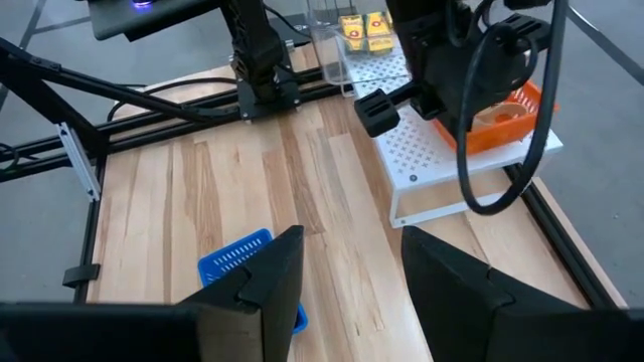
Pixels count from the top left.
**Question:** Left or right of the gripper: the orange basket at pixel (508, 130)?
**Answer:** right

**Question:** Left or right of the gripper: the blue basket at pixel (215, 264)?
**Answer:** left

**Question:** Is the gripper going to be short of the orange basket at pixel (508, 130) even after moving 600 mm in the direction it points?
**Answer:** no

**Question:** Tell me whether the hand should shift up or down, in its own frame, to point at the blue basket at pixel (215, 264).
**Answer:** down

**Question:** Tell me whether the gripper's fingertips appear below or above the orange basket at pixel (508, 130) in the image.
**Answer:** below

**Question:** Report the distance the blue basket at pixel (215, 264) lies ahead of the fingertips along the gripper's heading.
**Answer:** about 31.9 cm

